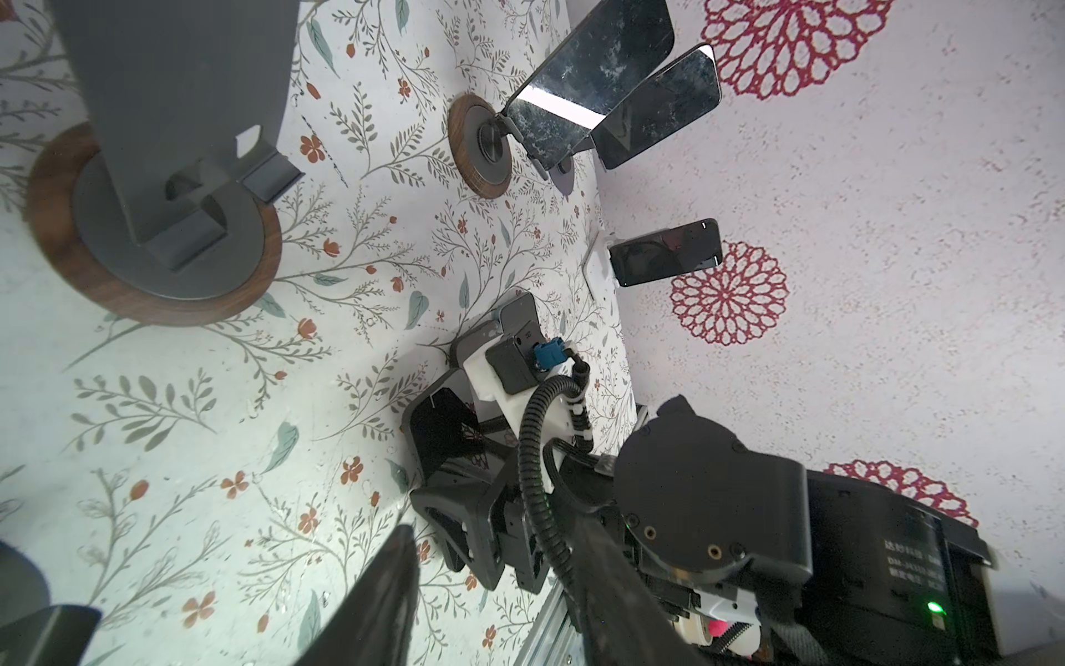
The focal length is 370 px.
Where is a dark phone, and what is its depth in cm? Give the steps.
Location: (660, 255)
Edges: (661, 231), (671, 276)
Size in pixels = sqrt((671 - 661)^2 + (276 - 231)^2) = 46 px
Physical size: about 6.5 cm
Depth = focal length * physical size / size in pixels = 370 * 6.5 / 46 = 52.3 cm
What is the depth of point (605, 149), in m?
0.482
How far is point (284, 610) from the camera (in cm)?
21.6
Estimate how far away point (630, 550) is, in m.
0.173
